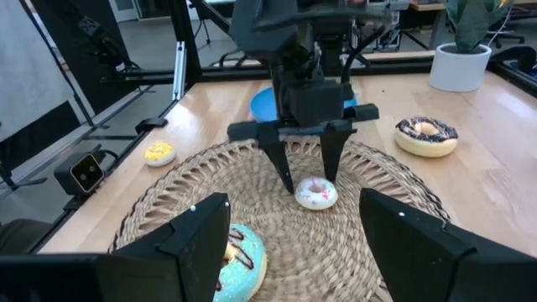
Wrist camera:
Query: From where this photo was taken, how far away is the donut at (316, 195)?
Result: Looks like 30.3 centimetres.
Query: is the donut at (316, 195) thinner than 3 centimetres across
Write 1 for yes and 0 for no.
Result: 0
